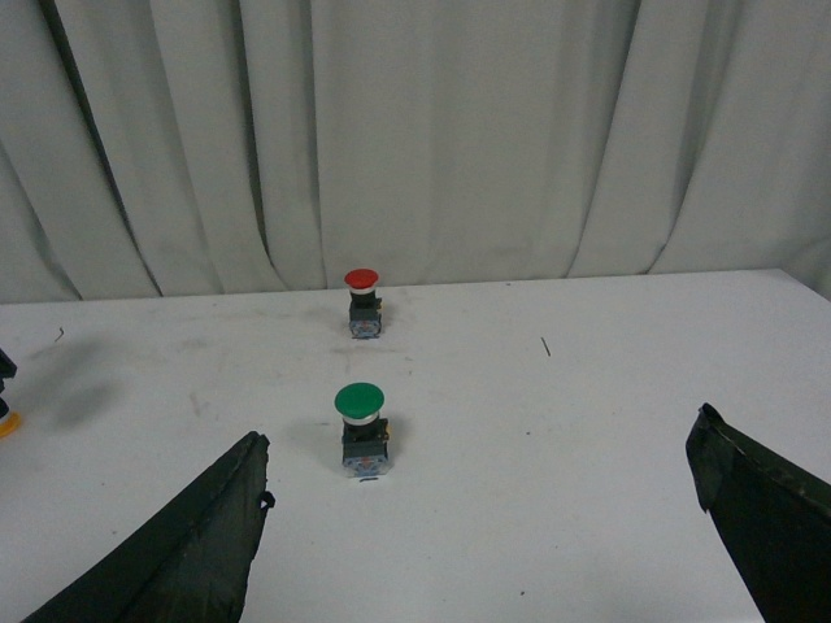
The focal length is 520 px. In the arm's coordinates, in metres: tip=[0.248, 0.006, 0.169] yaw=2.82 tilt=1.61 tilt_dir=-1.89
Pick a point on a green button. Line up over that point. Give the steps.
Green button: at (359, 401)
Going straight down, the gripper lands: below the picture
Gap right in the picture ≈ -0.058 m
Gap up in the picture ≈ 0.247 m
Picture right, in the arm's axes = (cos(yaw), sin(yaw)) = (cos(2.82), sin(2.82)) = (-0.949, 0.316)
Picture up, in the arm's axes = (-sin(yaw), cos(yaw)) = (-0.316, -0.949)
Move = gap right · picture right + gap up · picture up = -0.058 · (-0.949, 0.316) + 0.247 · (-0.316, -0.949) = (-0.023, -0.253) m
Goal = tip + move = (0.248, 0.006) + (-0.023, -0.253) = (0.225, -0.247) m
Distance to move = √((-0.023)² + (-0.253)²) = 0.254 m
Lined up before moving (within 0.02 m)? 0.254 ≥ 0.02, so no
